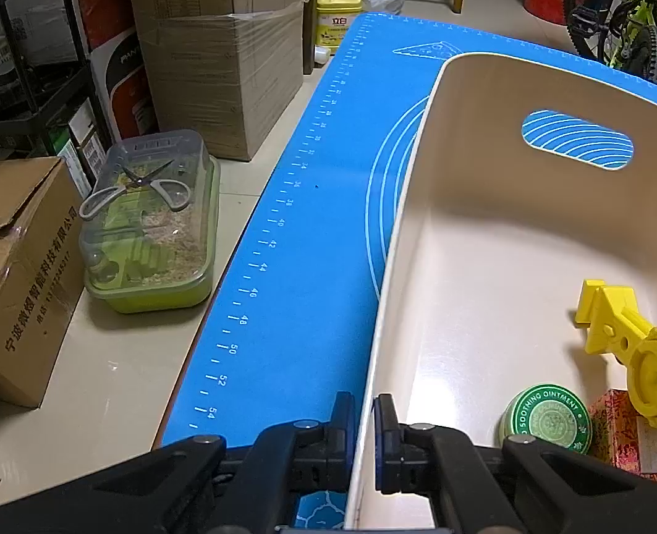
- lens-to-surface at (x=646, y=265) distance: 0.281 meters
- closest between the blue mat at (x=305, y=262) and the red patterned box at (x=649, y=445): The red patterned box
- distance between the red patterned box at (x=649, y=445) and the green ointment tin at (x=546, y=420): 0.057 meters
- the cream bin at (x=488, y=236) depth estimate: 0.306 meters
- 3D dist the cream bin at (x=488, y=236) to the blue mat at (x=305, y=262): 0.127 meters
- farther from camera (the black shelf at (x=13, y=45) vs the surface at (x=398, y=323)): The black shelf at (x=13, y=45)
